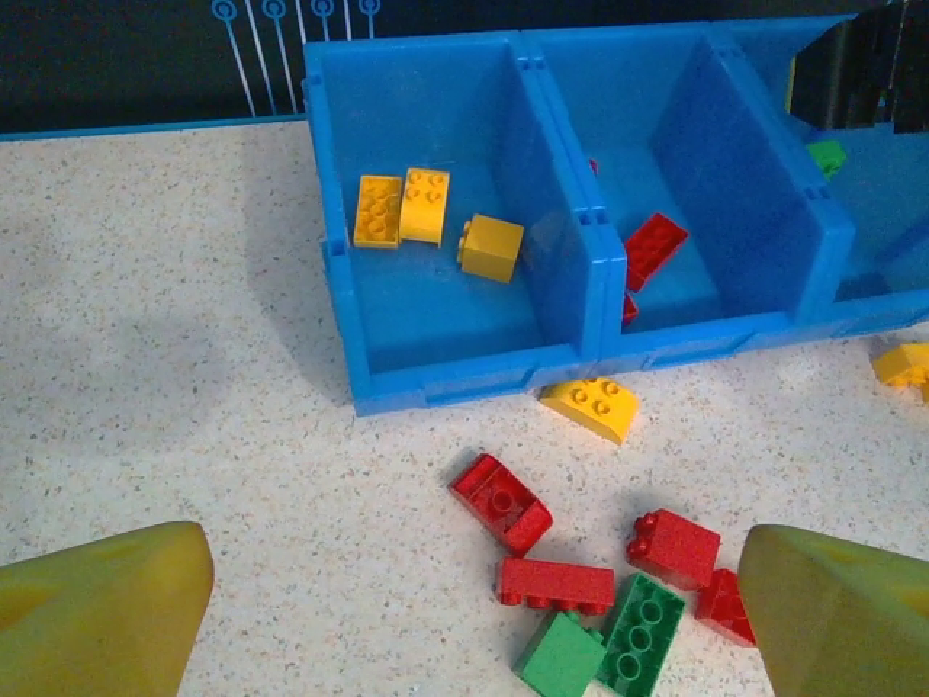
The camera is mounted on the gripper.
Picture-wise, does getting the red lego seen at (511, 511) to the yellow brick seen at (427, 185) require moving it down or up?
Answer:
up
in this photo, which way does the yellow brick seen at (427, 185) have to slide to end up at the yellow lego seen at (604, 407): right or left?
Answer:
right
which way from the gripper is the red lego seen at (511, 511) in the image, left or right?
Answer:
right
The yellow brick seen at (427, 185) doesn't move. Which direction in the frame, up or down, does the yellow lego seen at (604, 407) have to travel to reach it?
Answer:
up
